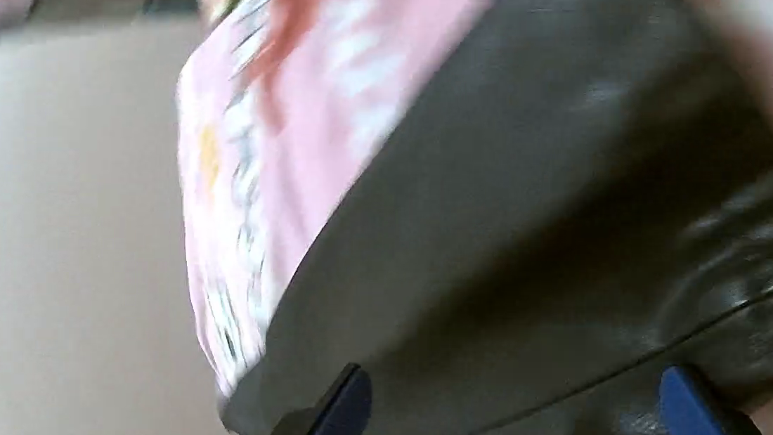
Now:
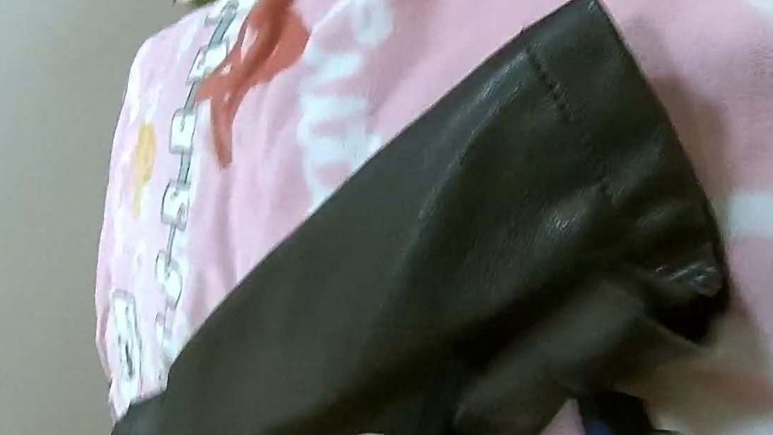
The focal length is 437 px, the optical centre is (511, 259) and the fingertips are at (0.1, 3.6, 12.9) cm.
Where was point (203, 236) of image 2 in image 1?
[274, 198]
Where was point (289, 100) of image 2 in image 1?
[320, 51]
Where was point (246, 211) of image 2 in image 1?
[307, 158]
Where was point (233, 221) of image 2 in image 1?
[298, 171]
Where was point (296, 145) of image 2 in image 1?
[335, 84]
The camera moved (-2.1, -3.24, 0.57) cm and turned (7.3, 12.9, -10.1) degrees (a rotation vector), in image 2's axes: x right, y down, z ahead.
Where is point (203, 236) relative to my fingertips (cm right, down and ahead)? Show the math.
Match in image 1: (274, 198)
Lens distortion: too large to triangulate
Depth ≈ 24.5 cm
Right of the camera ≈ -21.2 cm
Down from the camera ≈ -1.6 cm
From the fingertips = (right, down, depth) - fingertips = (-21.2, -1.6, 24.5) - (0.1, 3.6, 12.9) = (-21.3, -5.2, 11.6) cm
Between the fingers? no
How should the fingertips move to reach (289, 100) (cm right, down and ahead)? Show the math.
Match in image 1: (320, 51)
Lens distortion: too large to triangulate
Depth ≈ 20.0 cm
Right of the camera ≈ -11.8 cm
Down from the camera ≈ -8.5 cm
From the fingertips = (right, down, depth) - fingertips = (-11.8, -8.5, 20.0) - (0.1, 3.6, 12.9) = (-11.9, -12.1, 7.1) cm
Between the fingers? no
